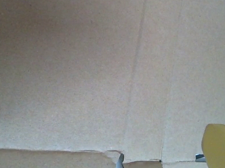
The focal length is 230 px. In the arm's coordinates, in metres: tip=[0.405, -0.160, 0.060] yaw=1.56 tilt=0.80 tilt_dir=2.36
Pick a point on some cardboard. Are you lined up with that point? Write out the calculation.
Cardboard: at (77, 28)
Spot straight below the gripper: (41, 115)
Offset right in the picture: about 0.024 m
Offset up in the picture: about 0.055 m
Picture right, in the arm's axes = (cos(yaw), sin(yaw)) = (cos(1.56), sin(1.56)) = (0.011, 1.000)
Picture up, in the arm's axes = (-sin(yaw), cos(yaw)) = (-1.000, 0.011)
Move = offset right * picture right + offset up * picture up = 0.024 * (0.011, 1.000) + 0.055 * (-1.000, 0.011) = (-0.055, 0.025) m
New position = tip + move = (0.405, -0.160) + (-0.055, 0.025) = (0.350, -0.135) m
Length of the move = sqrt((-0.055)^2 + 0.025^2) = 0.060 m
Lined up (within 0.02 m)? 0.060 >= 0.02, so no
